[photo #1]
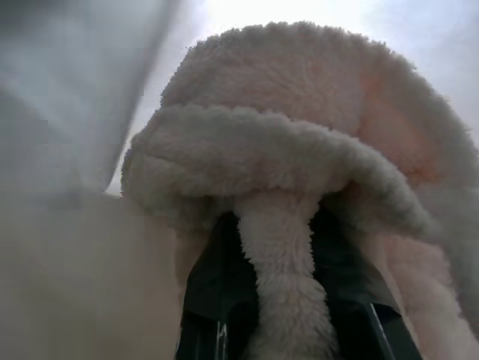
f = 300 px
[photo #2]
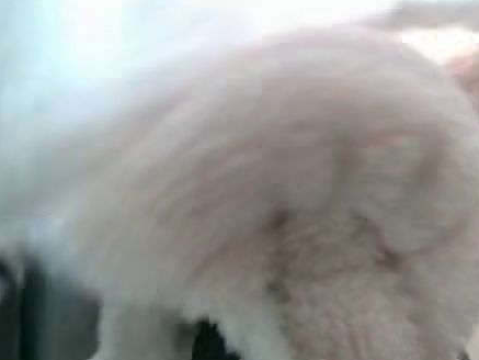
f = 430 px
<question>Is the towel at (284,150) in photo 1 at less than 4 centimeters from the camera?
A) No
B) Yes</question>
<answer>A) No</answer>
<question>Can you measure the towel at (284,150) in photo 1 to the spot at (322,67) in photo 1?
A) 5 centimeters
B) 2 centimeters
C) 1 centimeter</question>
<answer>B) 2 centimeters</answer>
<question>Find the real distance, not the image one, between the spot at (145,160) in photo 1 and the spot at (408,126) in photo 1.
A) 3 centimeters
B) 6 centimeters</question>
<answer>B) 6 centimeters</answer>
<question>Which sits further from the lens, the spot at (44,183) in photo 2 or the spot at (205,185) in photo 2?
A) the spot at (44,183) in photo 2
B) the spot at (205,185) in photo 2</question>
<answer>A) the spot at (44,183) in photo 2</answer>
